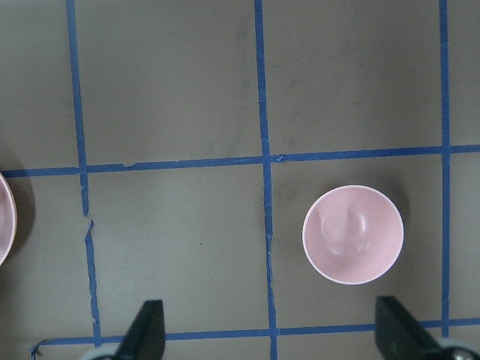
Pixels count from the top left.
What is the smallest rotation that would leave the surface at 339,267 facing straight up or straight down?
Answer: 72 deg.
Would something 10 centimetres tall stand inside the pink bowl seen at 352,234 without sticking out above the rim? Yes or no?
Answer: No.
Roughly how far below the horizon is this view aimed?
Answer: 85 deg.
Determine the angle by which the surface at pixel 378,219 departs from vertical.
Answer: 29 deg.
